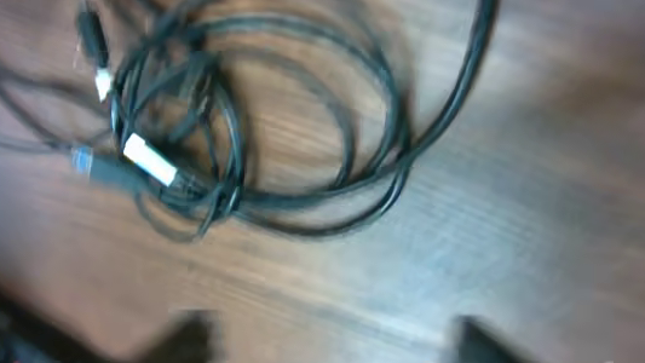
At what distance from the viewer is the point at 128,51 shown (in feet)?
0.66

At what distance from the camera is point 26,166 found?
11.85 inches

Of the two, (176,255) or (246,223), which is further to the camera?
(176,255)

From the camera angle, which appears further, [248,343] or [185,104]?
[248,343]

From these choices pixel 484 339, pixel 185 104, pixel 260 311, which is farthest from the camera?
pixel 260 311

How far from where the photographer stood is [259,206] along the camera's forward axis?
0.20 meters

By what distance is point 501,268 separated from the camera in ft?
0.50

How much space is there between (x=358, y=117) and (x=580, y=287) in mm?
105

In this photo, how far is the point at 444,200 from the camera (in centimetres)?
15.3

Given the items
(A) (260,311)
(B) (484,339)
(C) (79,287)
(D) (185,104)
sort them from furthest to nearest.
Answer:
(C) (79,287) > (A) (260,311) > (D) (185,104) > (B) (484,339)

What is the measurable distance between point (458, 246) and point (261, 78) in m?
0.11

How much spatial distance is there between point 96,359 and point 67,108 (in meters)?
0.26

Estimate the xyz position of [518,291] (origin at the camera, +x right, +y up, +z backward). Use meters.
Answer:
(0.079, -0.044, -0.153)

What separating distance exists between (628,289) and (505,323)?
0.05 meters

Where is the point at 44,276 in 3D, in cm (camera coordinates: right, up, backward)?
(-25.7, -8.8, -36.9)

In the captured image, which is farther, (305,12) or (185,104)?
(185,104)

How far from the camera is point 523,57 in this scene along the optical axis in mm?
121

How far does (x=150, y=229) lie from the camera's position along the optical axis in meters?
0.26

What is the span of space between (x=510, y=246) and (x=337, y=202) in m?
0.07

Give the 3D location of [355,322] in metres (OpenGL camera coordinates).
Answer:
(0.017, -0.074, -0.203)

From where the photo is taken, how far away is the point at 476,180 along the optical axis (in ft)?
0.47

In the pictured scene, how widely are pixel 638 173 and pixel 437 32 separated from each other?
0.08 metres

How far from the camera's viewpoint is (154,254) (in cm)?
26.6
